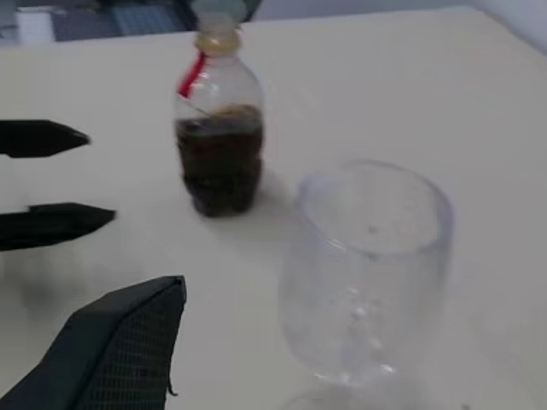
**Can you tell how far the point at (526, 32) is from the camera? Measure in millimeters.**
around 789 mm

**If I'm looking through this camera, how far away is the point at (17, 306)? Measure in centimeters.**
around 37.7 cm

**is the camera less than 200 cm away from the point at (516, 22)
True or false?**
true

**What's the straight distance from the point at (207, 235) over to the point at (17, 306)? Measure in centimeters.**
around 14.0 cm

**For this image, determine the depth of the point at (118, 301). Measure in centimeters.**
around 8.4 cm

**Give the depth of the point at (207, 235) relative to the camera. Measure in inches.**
around 17.3 in

